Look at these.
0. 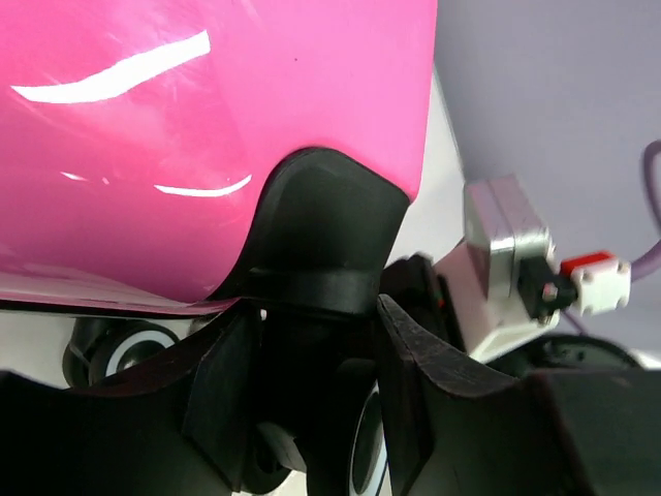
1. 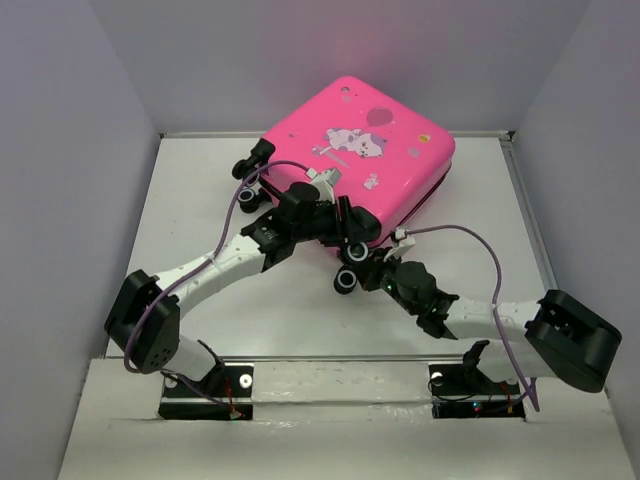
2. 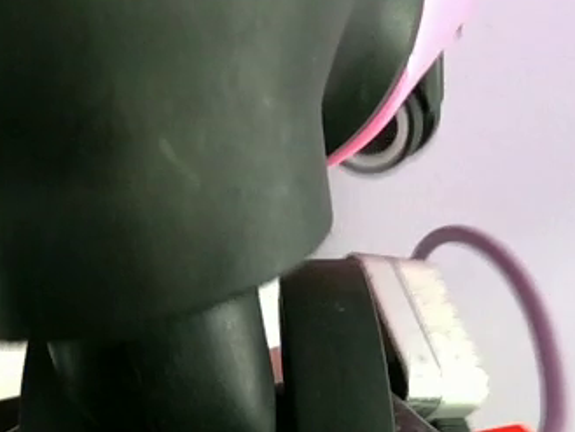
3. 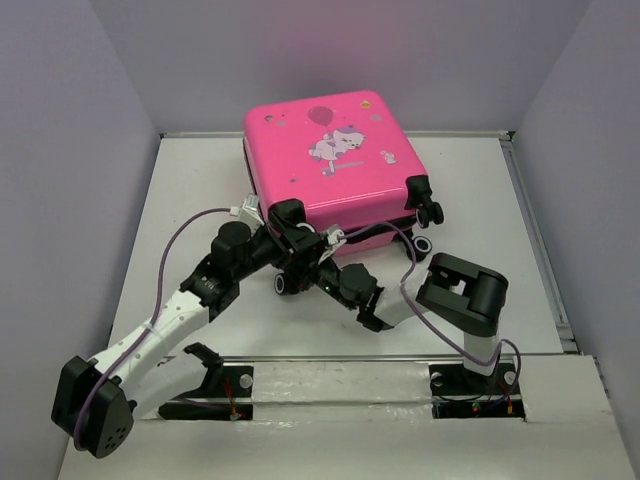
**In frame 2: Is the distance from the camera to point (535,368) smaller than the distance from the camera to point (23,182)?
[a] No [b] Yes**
a

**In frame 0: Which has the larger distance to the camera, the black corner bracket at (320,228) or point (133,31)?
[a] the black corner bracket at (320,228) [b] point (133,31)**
a

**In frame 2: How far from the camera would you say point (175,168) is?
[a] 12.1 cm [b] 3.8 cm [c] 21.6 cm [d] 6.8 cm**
d

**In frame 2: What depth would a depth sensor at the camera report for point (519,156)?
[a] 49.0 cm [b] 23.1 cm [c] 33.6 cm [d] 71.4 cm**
d

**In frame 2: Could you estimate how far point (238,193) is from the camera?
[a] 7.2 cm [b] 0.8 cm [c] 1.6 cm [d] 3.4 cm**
a

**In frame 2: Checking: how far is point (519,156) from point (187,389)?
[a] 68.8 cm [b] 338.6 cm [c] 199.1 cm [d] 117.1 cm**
a

